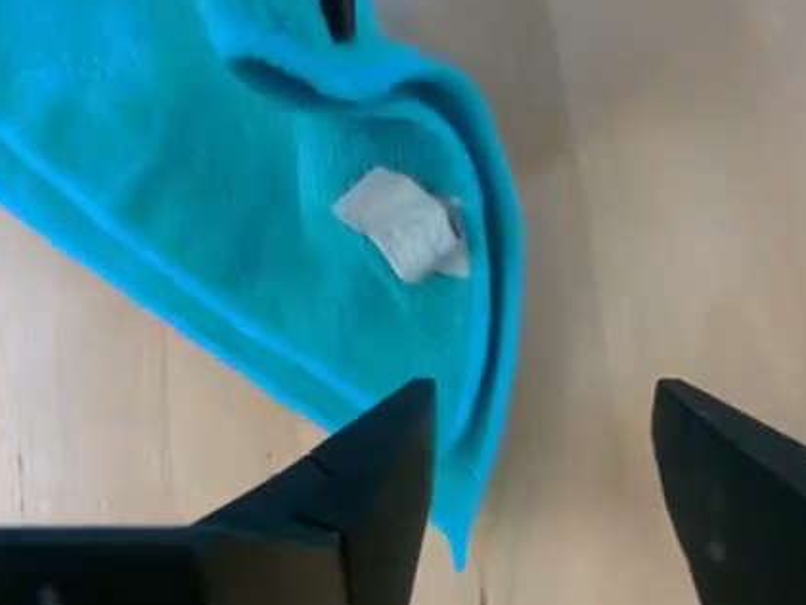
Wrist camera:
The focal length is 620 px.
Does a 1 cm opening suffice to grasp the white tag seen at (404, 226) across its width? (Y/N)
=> N
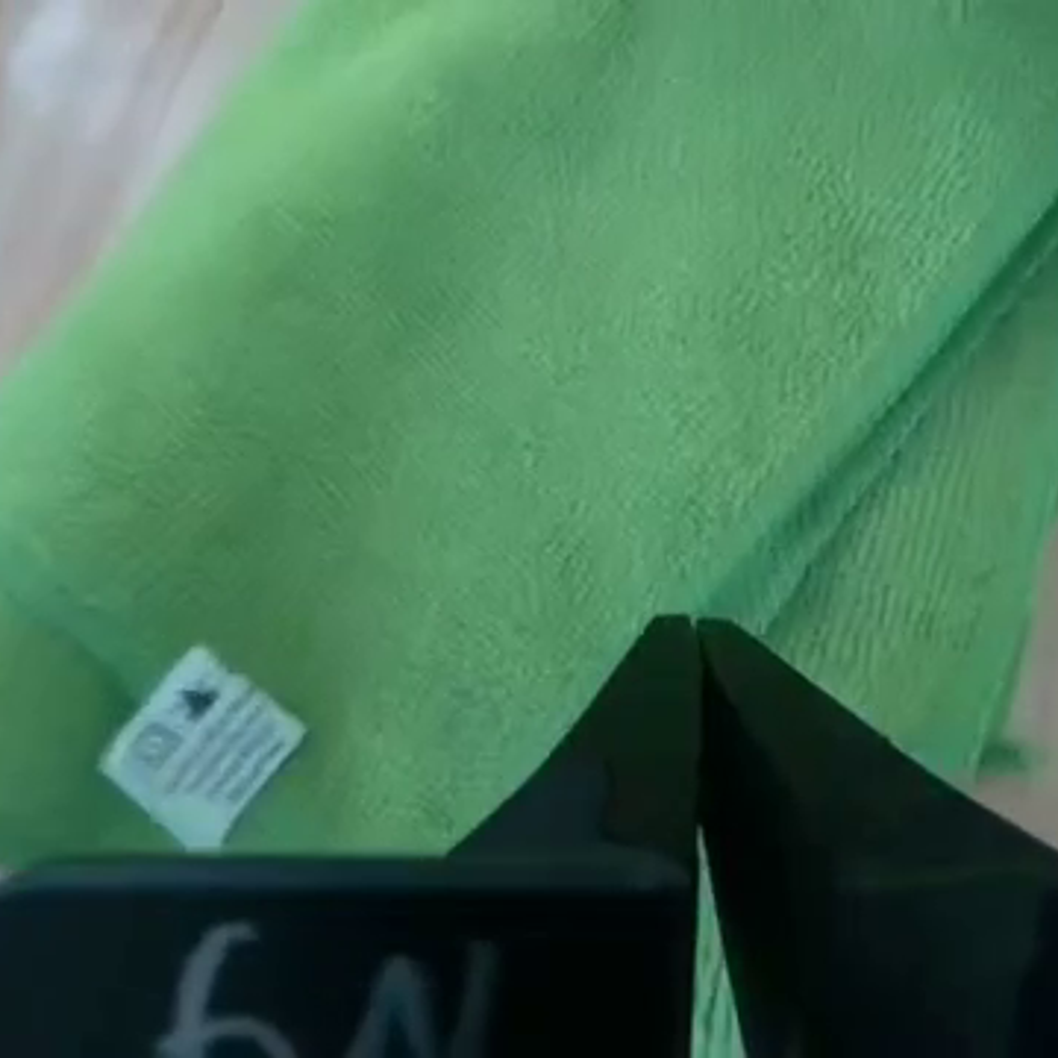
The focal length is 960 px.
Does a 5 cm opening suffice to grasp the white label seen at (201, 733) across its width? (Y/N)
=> Y
